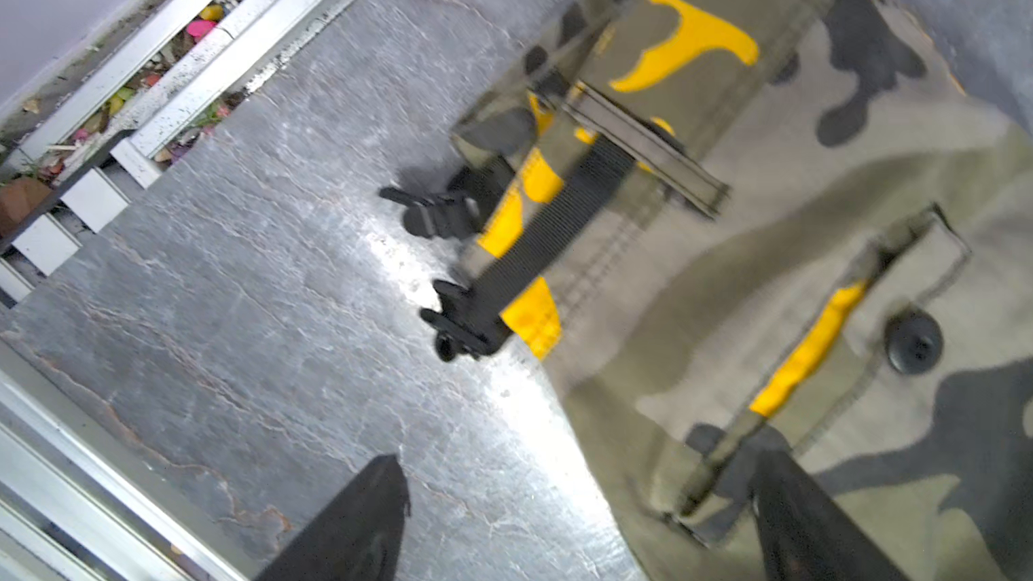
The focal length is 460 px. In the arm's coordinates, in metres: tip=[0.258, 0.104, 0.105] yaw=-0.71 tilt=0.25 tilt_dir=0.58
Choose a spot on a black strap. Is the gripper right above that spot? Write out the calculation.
Black strap: at (469, 328)
Where the gripper would land: (550, 336)
Error right in the image ~ -0.028 m
Error up in the image ~ 0.000 m
Image right, in the arm's axes = (cos(yaw), sin(yaw)) = (cos(-0.71), sin(-0.71)) = (0.758, -0.652)
Image up, in the arm's axes = (-sin(yaw), cos(yaw)) = (0.652, 0.758)
Move = error right * image right + error up * image up = -0.028 * (0.758, -0.652) + 0.000 * (0.652, 0.758) = (-0.021, 0.018) m
New position = tip + move = (0.258, 0.104) + (-0.021, 0.018) = (0.237, 0.122) m
Distance to move = sqrt((-0.021)**2 + 0.018**2) = 0.028 m
Lined up (within 0.02 m)? 0.028 >= 0.02, so no
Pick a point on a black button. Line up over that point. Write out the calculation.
Black button: at (913, 334)
Where the gripper would land: (550, 336)
Error right in the image ~ 0.128 m
Error up in the image ~ -0.001 m
Image right, in the arm's axes = (cos(yaw), sin(yaw)) = (cos(-0.71), sin(-0.71)) = (0.758, -0.652)
Image up, in the arm's axes = (-sin(yaw), cos(yaw)) = (0.652, 0.758)
Move = error right * image right + error up * image up = 0.128 * (0.758, -0.652) + (-0.001) * (0.652, 0.758) = (0.096, -0.084) m
New position = tip + move = (0.258, 0.104) + (0.096, -0.084) = (0.354, 0.020) m
Distance to move = sqrt(0.096**2 + (-0.084)**2) = 0.128 m
Lined up before moving (within 0.02 m)? 0.128 >= 0.02, so no
